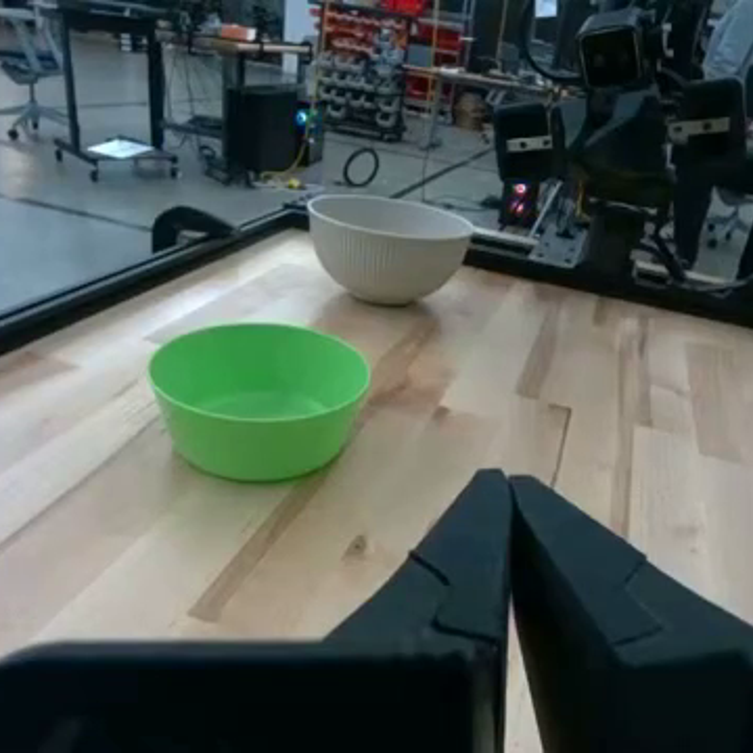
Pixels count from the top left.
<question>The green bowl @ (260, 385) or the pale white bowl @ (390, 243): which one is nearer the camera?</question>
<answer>The green bowl</answer>
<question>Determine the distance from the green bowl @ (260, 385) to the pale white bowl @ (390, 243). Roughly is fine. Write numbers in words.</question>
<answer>Nineteen centimetres</answer>
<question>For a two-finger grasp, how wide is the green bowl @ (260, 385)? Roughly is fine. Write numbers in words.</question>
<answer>Ten centimetres</answer>
